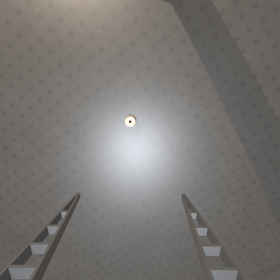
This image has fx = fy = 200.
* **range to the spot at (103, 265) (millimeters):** 556
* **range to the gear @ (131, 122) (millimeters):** 404
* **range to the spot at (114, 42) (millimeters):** 379
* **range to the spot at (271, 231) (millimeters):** 519
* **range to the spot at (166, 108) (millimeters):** 418
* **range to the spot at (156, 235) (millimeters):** 524
